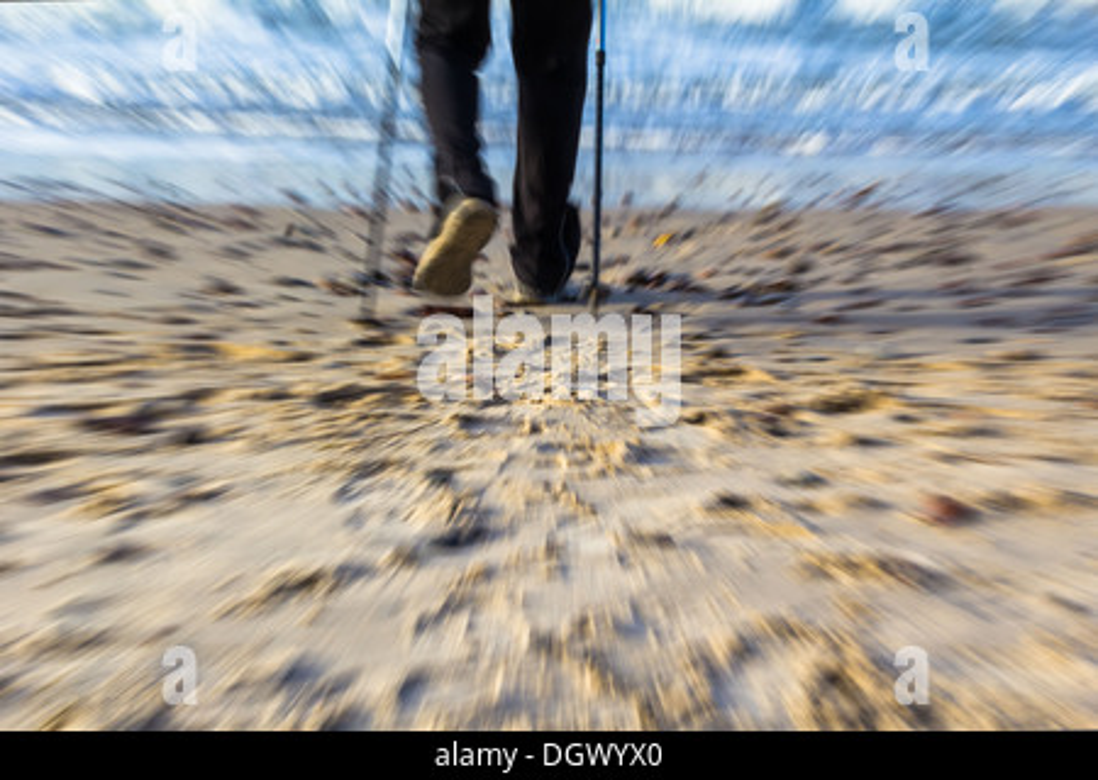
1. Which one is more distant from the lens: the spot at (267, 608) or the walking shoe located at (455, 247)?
walking shoe located at (455, 247)
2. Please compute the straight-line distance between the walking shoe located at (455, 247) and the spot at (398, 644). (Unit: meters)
1.390
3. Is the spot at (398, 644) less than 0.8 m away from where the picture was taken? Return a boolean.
False
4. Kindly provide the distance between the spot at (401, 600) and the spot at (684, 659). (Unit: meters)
0.323
